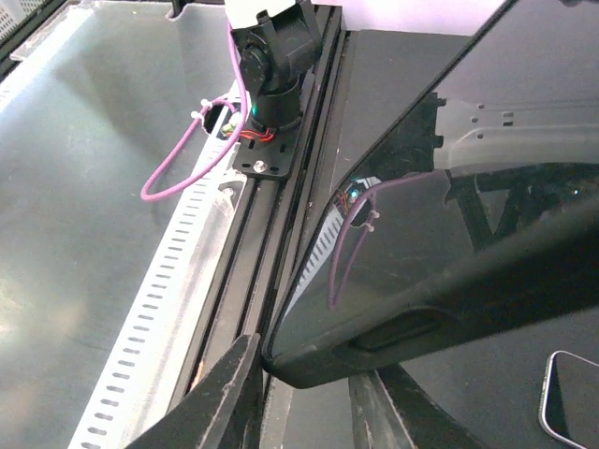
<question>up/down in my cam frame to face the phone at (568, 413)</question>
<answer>Down, in the camera frame.</answer>
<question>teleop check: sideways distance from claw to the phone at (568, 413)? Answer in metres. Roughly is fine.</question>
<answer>0.21 m right, approximately.</answer>
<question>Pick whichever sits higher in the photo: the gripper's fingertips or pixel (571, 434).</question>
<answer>In the photo, the gripper's fingertips appear higher than pixel (571, 434).</answer>
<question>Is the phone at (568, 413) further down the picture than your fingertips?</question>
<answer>Yes.</answer>
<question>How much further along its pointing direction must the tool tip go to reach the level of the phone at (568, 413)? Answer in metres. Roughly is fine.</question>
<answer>The phone at (568, 413): 0.13 m.</answer>
